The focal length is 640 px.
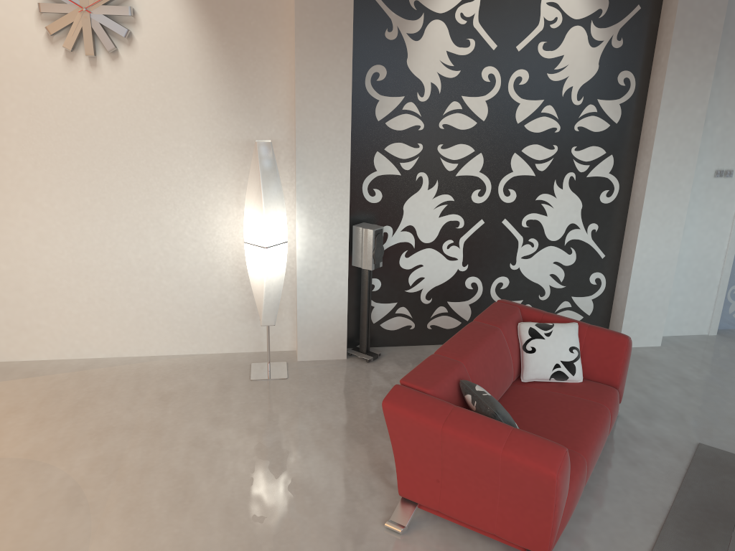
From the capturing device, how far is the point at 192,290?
199 inches

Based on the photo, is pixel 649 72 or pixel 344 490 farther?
pixel 649 72

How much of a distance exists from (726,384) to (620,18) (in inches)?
116

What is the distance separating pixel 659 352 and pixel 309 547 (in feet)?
12.2

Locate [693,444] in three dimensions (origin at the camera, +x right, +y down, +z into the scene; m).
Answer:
(2.14, 1.11, 4.19)

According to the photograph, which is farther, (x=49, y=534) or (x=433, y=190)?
(x=433, y=190)

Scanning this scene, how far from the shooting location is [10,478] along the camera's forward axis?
365 cm

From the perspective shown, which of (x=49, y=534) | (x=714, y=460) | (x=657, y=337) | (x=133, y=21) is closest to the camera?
(x=49, y=534)

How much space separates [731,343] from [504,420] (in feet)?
12.0

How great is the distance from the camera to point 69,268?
4.85 meters

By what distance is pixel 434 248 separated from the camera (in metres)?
5.23

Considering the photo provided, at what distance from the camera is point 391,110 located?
15.8ft

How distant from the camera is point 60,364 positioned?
5.00m

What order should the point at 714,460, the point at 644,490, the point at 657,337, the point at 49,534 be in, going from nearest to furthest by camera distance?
the point at 49,534
the point at 644,490
the point at 714,460
the point at 657,337

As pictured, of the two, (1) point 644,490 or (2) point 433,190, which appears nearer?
(1) point 644,490

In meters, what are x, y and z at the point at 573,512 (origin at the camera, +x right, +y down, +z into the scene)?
(1.04, 1.20, 3.22)

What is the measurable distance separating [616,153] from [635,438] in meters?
2.31

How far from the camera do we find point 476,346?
3804mm

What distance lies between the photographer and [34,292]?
4867 millimetres

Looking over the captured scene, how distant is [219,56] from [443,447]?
3.12 meters

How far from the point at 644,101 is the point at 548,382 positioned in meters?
2.51

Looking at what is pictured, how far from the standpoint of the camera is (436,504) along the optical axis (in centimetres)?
328

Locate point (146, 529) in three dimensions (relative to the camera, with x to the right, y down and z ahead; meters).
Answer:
(-1.15, 1.32, 3.30)
